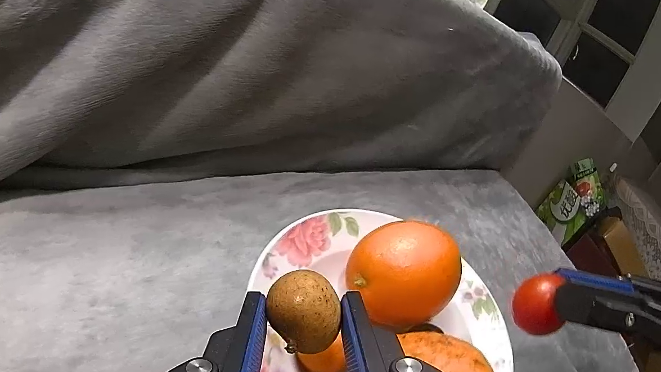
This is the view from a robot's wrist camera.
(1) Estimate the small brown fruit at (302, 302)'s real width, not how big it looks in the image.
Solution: 24 mm
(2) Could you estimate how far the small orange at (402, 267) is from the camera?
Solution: 179 mm
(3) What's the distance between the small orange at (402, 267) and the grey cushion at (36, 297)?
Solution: 209 mm
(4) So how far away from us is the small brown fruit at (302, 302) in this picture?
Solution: 110 mm
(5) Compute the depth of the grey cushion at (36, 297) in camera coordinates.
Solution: 150 mm
